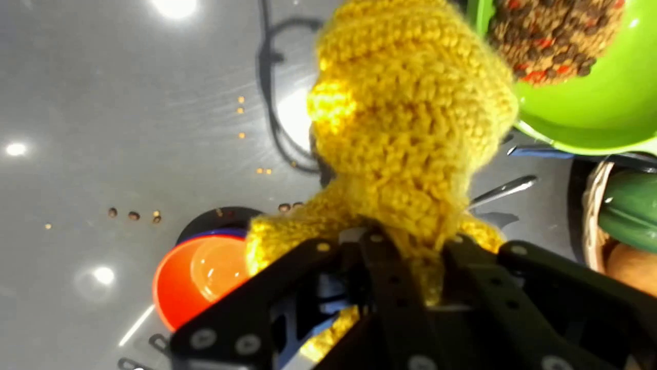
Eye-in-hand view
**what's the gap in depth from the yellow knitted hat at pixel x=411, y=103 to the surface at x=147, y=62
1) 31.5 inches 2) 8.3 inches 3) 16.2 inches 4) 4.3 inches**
2) 8.3 inches

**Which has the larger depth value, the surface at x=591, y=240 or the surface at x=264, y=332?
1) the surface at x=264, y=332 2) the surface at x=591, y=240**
2) the surface at x=591, y=240

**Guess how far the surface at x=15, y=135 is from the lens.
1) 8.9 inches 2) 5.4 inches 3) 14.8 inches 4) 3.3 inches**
3) 14.8 inches

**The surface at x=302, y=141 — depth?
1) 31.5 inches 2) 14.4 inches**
2) 14.4 inches

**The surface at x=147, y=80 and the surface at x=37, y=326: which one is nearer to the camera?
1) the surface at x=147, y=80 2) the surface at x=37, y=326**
1) the surface at x=147, y=80

